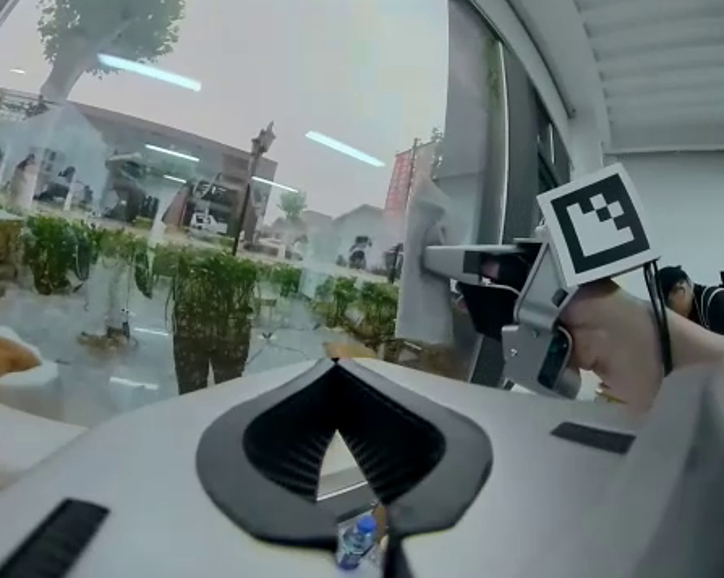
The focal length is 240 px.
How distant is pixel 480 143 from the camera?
2.951 feet

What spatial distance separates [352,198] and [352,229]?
0.086 m

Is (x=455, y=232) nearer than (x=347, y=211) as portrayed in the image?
Yes

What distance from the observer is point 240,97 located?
0.396 meters

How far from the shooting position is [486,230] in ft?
3.173

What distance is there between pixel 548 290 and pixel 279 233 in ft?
1.704

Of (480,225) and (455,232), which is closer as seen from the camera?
(455,232)

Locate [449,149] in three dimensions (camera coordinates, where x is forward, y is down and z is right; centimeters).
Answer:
(81.2, -51.0, 34.7)

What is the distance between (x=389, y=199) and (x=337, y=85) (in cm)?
36.9

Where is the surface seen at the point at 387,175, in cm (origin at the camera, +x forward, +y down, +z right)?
(68.5, -33.8, 8.5)

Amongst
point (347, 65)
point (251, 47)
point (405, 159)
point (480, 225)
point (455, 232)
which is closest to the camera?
point (455, 232)

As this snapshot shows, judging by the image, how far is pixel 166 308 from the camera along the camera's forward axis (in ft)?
1.413

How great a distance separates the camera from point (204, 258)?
455mm

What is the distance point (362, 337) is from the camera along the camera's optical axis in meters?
0.751

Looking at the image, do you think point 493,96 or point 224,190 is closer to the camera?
point 224,190

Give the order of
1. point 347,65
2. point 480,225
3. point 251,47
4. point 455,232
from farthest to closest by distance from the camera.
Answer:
point 480,225, point 347,65, point 251,47, point 455,232

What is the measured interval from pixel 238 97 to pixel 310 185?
0.273 m

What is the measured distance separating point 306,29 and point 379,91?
0.284 m

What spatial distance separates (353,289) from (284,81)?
1.928 ft

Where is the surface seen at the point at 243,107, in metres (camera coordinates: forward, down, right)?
(0.407, -0.401, -0.259)

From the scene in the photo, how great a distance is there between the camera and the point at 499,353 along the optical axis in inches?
37.55

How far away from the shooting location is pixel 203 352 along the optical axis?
19.67 inches

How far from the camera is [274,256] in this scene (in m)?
0.545
